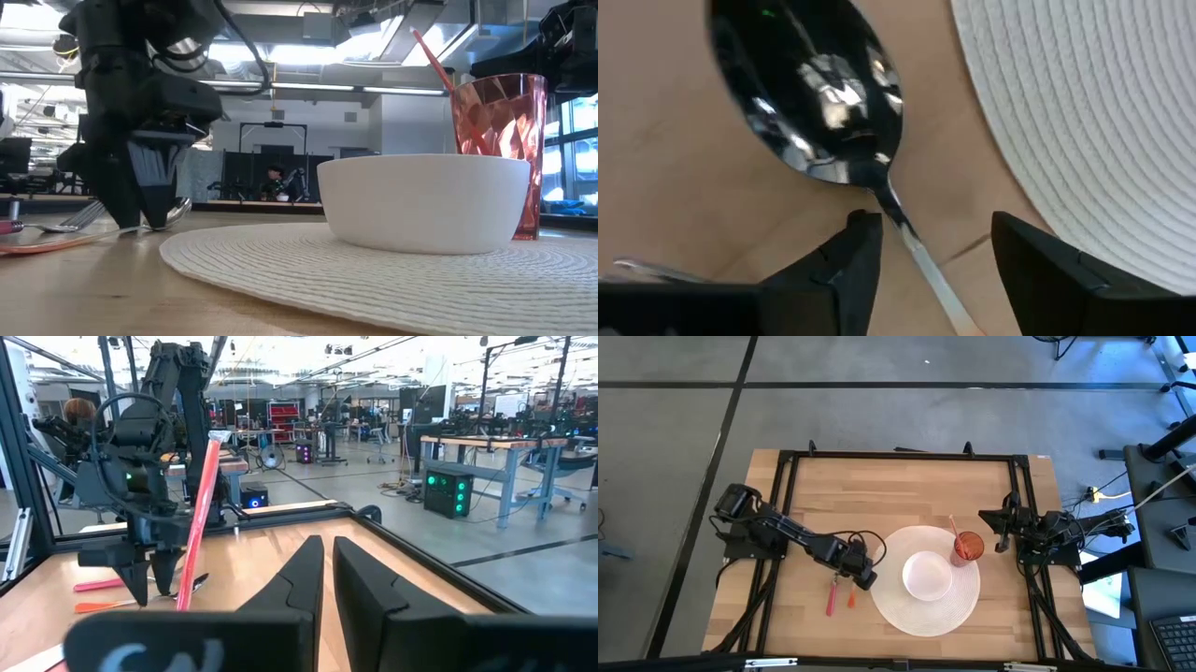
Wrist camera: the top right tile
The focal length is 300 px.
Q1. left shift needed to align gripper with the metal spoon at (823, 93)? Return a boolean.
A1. True

